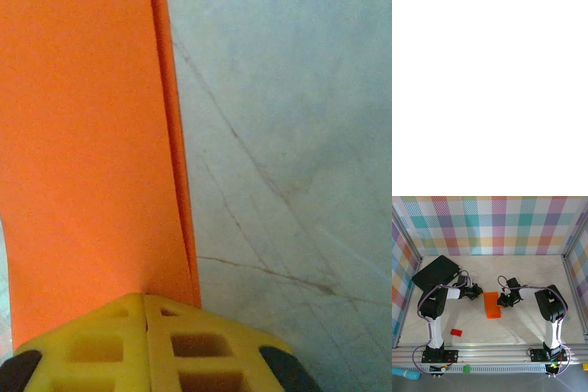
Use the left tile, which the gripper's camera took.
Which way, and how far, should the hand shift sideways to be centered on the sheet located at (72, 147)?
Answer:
0.7 inches left.
